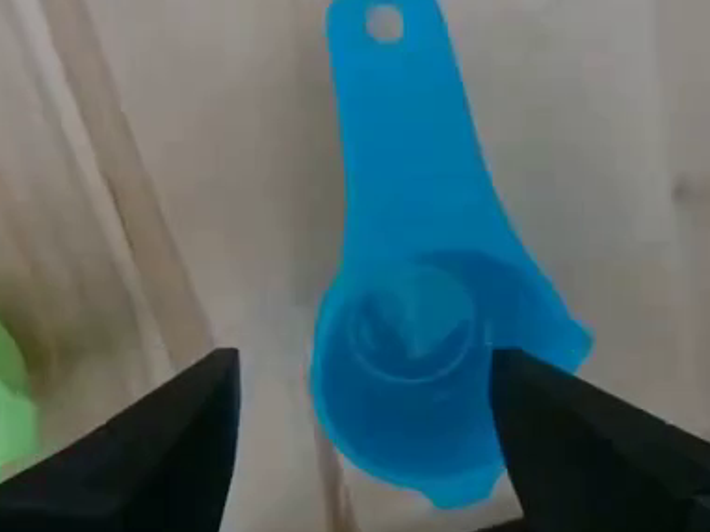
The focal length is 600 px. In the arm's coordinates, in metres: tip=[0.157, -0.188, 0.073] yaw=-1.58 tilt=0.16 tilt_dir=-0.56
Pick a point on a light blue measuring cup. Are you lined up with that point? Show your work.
Light blue measuring cup: pixel (417, 361)
Going straight down, the gripper lands at: (341, 303)
Error right in the image ≈ 0.022 m
Error up in the image ≈ -0.019 m
Image right, in the arm's axes = (cos(yaw), sin(yaw)) = (cos(-1.58), sin(-1.58)) = (-0.009, -1.000)
Image up, in the arm's axes = (-sin(yaw), cos(yaw)) = (1.000, -0.009)
Move = error right * image right + error up * image up = 0.022 * (-0.009, -1.000) + (-0.019) * (1.000, -0.009) = (-0.019, -0.022) m
Goal = tip + move = (0.157, -0.188) + (-0.019, -0.022) = (0.138, -0.210) m
Length of the move = sqrt((-0.019)^2 + (-0.022)^2) = 0.029 m
Lined up (within 0.02 m)? 0.029 >= 0.02, so no
